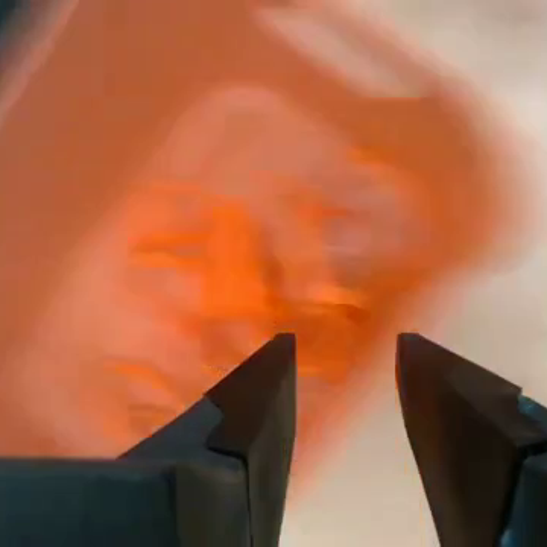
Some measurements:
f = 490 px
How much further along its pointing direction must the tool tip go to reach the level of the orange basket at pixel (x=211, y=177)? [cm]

11.7 cm along the approach axis.

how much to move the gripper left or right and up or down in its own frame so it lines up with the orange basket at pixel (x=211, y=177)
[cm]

Shift 4.9 cm to the left and 2.4 cm up.

